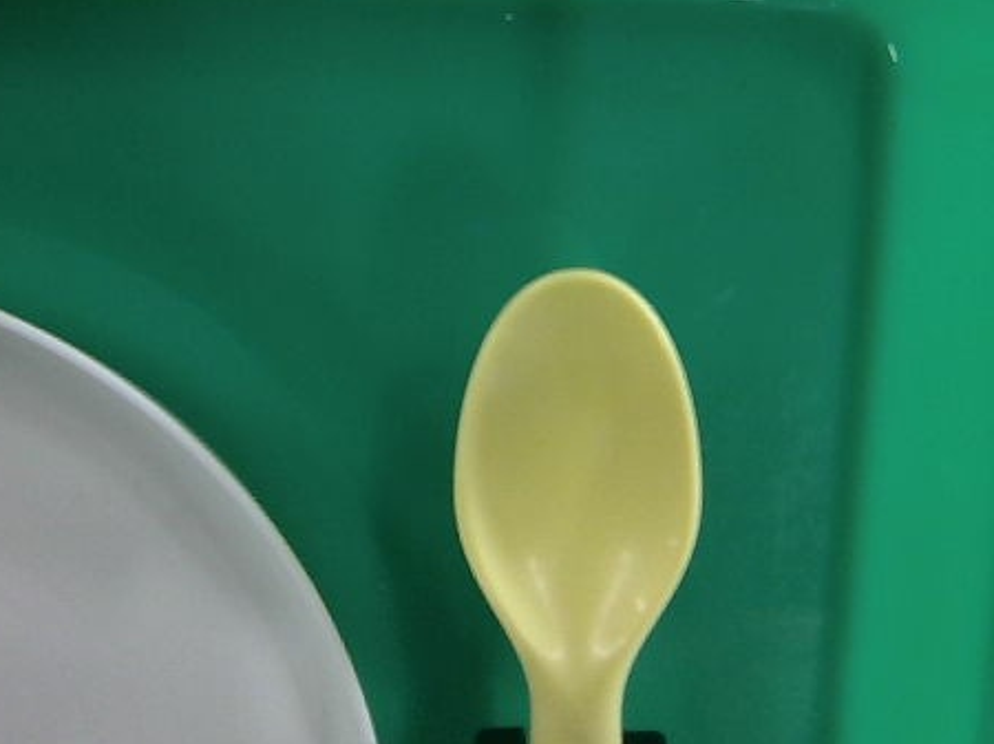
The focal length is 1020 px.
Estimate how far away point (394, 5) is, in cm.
16.6
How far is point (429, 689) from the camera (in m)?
0.183
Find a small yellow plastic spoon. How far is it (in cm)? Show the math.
Pixel: (575, 447)
Edges: (458, 517), (699, 517)
Size in pixels = 699 − 458 = 241 px
Physical size ≈ 3.6 cm
Depth = focal length × physical size ÷ size in pixels = 1020 × 3.6 ÷ 241 = 15.2 cm
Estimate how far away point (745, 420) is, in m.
0.178
